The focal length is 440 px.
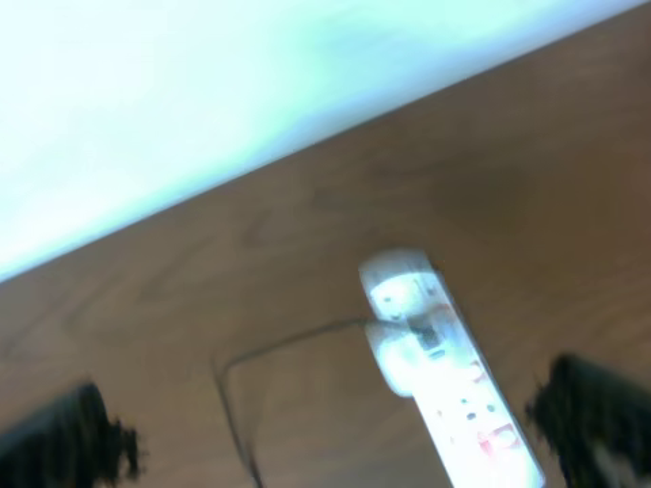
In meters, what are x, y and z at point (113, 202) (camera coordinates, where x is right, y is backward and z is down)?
(-0.258, -0.524, -0.050)

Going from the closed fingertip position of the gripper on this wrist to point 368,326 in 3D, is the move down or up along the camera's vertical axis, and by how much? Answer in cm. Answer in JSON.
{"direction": "down", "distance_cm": 4.7}

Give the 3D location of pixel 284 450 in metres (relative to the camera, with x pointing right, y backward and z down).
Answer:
(-0.039, -0.409, 0.193)

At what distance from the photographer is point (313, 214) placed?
0.505m

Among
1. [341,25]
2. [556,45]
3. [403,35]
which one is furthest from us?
[556,45]

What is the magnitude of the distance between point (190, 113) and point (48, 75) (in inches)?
5.05

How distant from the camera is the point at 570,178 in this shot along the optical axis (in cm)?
45.5

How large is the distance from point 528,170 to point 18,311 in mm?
631

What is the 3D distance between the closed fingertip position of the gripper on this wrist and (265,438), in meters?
0.360

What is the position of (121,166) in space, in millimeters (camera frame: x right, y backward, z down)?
(-226, -478, -86)

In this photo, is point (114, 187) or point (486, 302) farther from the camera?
point (114, 187)

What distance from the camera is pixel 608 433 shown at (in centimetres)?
6.8

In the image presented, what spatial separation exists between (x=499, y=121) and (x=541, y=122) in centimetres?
4.3

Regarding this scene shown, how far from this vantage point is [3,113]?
1.259 feet

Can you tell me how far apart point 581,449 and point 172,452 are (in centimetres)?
43.8

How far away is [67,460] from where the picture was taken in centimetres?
8.2

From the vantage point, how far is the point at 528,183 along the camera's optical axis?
463 millimetres

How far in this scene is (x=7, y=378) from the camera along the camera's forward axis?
0.506 meters

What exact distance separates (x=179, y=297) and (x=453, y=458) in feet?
1.068

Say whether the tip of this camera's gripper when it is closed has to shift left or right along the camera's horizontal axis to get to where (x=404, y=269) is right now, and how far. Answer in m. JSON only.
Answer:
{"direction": "right", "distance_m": 0.082}

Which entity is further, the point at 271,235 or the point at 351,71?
the point at 271,235

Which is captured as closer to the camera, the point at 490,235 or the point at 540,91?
the point at 490,235

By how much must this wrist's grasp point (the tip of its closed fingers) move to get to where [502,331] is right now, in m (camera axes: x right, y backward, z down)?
(0.167, -0.317, 0.046)

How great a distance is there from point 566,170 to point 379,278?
0.225 meters

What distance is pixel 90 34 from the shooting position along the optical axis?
0.350 meters

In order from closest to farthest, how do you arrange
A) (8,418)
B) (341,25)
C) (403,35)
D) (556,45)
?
(341,25)
(403,35)
(8,418)
(556,45)

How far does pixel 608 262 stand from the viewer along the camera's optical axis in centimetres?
41.6
